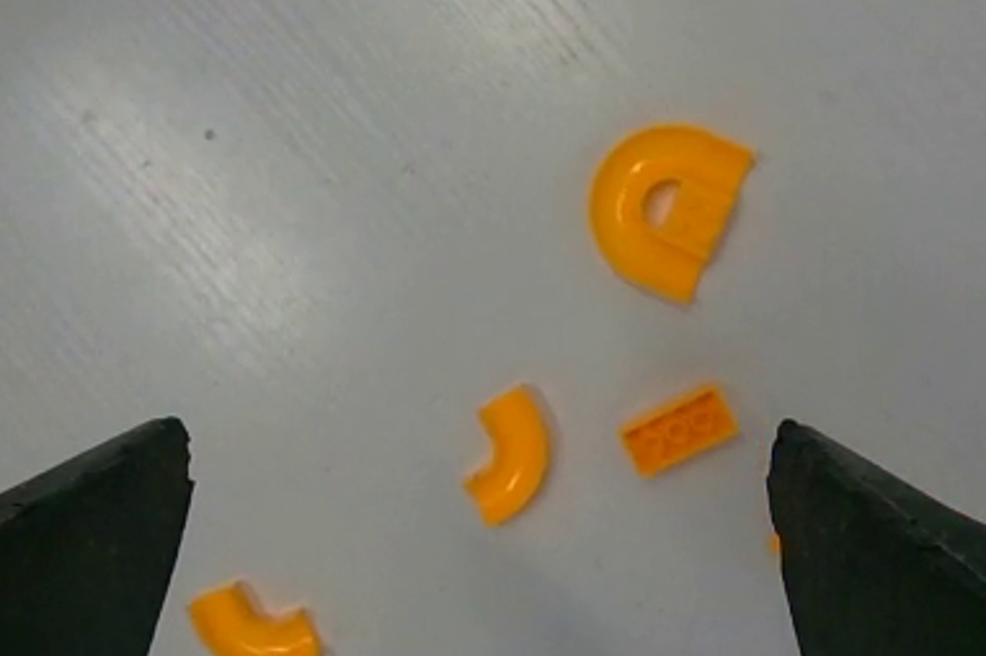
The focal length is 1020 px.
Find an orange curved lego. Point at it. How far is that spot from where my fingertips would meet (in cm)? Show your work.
Where the fingertips would meet: pixel (475, 446), depth ≈ 14.9 cm
Orange curved lego: pixel (664, 254), depth ≈ 29.5 cm
Forward = object depth − fingertip depth = 29.5 − 14.9 = 14.6 cm
Right of the fingertips ≈ 5.0 cm
Down from the fingertips ≈ -3.7 cm
Total distance = √(forward² + right² + down²) = √(14.6² + 5.0² + (-3.7)²) = 15.9 cm
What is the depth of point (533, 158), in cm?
30.1
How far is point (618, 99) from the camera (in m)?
0.296
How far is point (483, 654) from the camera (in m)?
0.315
